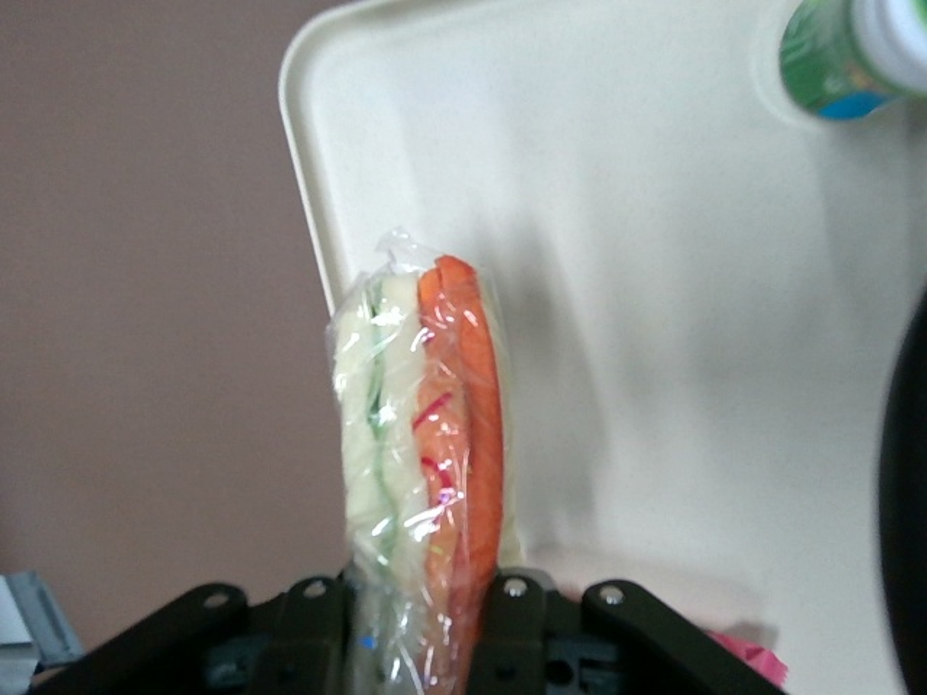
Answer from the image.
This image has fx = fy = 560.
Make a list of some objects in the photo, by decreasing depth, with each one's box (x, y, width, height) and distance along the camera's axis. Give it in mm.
1. gray plastic object: [4, 570, 80, 100], 376 mm
2. green bottle: [779, 0, 148, 120], 174 mm

